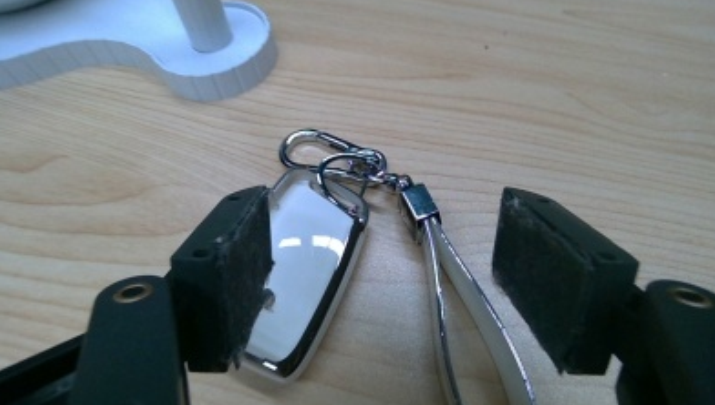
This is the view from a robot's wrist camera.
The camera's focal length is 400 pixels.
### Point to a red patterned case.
not in frame

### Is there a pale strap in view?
yep

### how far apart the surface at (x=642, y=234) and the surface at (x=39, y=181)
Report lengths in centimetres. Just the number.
24.1

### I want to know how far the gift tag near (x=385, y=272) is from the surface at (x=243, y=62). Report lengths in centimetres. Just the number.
no gift tag in this image

